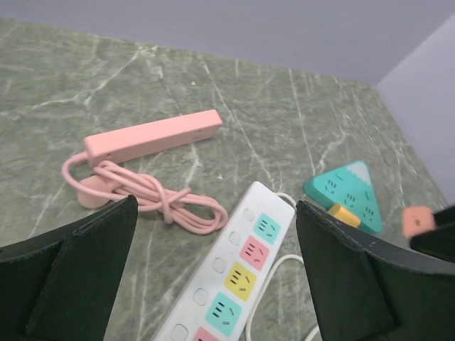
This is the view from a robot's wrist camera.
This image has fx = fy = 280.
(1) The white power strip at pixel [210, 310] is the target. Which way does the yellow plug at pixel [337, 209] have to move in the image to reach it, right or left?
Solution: left
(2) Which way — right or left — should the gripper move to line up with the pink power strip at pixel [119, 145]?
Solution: left
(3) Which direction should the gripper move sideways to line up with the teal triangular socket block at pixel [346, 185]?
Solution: right
